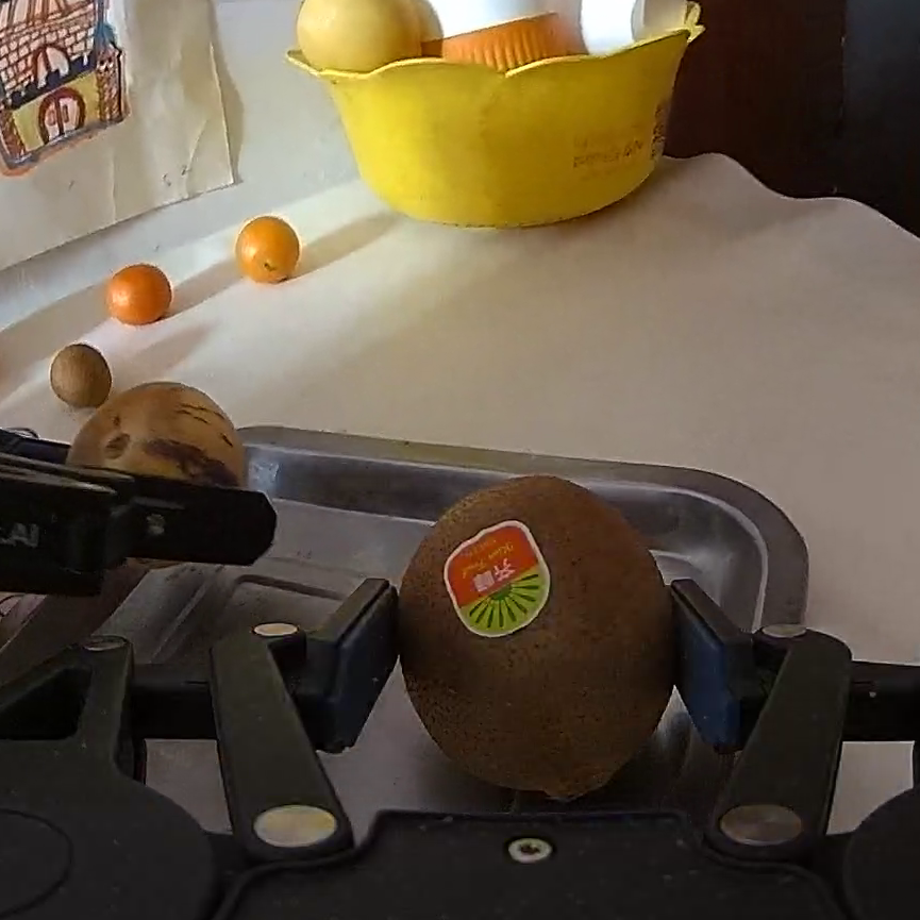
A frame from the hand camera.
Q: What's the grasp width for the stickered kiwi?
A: The true width of the stickered kiwi is 4.5 cm.
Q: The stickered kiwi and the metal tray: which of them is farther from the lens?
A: Measured from the camera, the farther of the stickered kiwi and the metal tray is the metal tray.
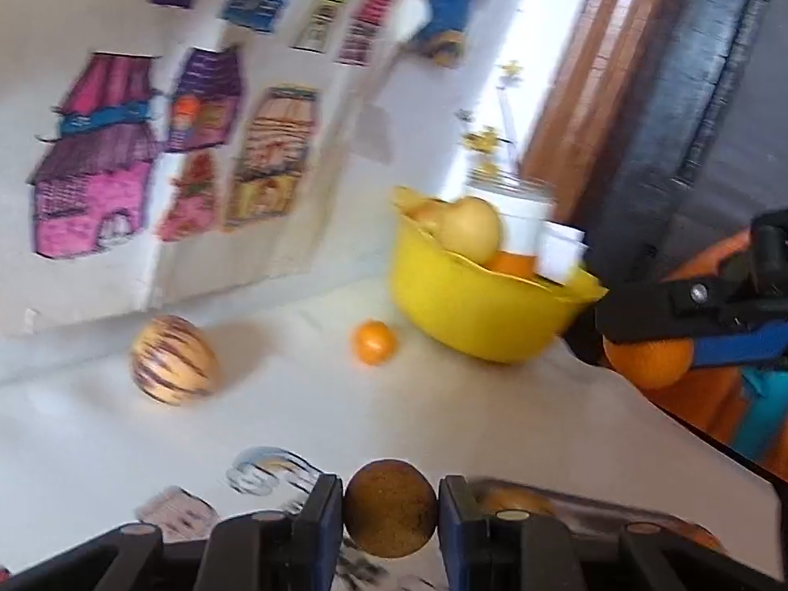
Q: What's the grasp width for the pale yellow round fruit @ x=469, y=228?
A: The true width of the pale yellow round fruit @ x=469, y=228 is 5.4 cm.
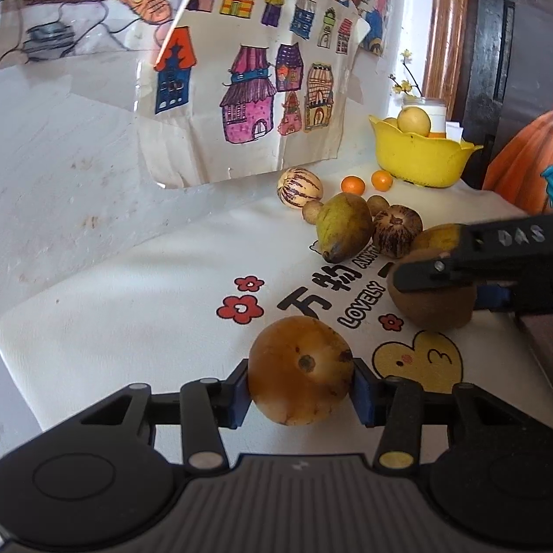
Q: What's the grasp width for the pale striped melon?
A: The true width of the pale striped melon is 5.1 cm.
